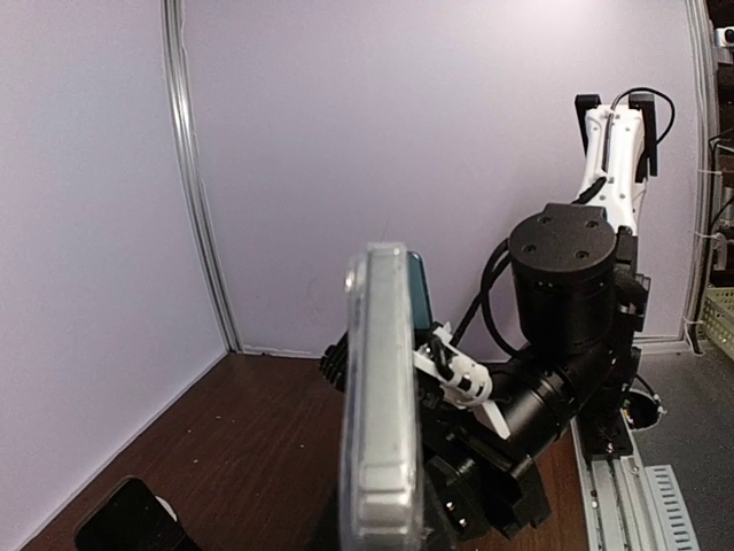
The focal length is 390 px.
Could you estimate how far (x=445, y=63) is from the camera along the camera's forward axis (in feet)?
1.882

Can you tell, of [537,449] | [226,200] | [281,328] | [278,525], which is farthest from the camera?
[281,328]

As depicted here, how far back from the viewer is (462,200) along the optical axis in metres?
0.653

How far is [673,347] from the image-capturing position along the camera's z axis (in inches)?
22.84

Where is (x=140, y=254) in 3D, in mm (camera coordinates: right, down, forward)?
(-460, -65, 655)

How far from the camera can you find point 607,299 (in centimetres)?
16.8

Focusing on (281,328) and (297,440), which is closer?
(297,440)

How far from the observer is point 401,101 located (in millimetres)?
619

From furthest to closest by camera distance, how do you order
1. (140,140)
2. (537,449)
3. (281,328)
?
(281,328) → (140,140) → (537,449)

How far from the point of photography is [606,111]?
1.063 ft

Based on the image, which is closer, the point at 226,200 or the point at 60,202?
the point at 60,202

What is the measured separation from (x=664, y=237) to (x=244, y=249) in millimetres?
848

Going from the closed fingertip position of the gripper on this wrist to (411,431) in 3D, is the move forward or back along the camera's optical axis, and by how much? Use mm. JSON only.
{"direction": "back", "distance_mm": 39}

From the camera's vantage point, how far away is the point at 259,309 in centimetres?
86.3

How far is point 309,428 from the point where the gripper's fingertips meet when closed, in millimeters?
519

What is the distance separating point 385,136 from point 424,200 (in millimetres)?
135

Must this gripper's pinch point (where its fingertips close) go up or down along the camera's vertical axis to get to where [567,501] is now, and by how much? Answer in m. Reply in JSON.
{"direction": "down", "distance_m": 0.197}

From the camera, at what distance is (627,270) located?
227mm

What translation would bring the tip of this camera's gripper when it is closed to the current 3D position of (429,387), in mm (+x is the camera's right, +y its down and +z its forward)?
(21, -10, 67)

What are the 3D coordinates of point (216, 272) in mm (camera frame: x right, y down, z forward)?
(-375, -35, 849)

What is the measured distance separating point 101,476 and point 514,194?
0.844 m

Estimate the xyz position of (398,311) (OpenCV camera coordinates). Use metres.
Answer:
(0.004, 0.004, 0.071)

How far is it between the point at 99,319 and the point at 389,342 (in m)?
0.693

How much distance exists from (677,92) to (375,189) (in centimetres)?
58.6

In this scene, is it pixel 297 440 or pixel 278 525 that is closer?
pixel 278 525

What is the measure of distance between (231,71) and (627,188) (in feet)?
2.462

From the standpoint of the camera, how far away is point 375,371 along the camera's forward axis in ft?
0.200
